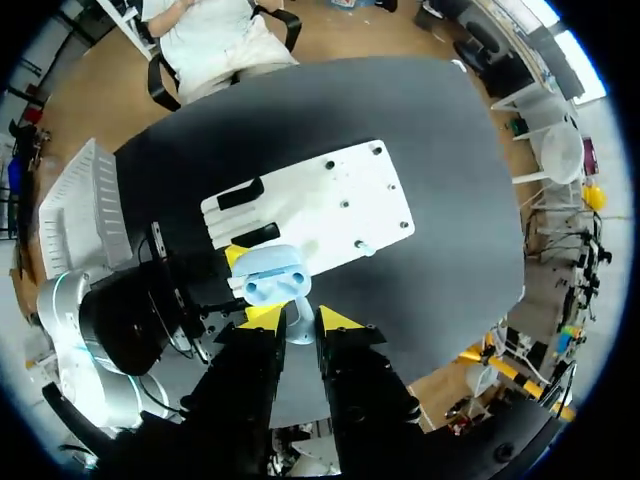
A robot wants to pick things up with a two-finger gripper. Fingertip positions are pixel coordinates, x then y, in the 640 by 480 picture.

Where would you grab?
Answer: [[238, 183], [248, 210]]

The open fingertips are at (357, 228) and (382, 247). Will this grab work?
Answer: No

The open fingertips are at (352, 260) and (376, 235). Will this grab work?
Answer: Yes

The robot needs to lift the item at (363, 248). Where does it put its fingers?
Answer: [[356, 256], [371, 238]]

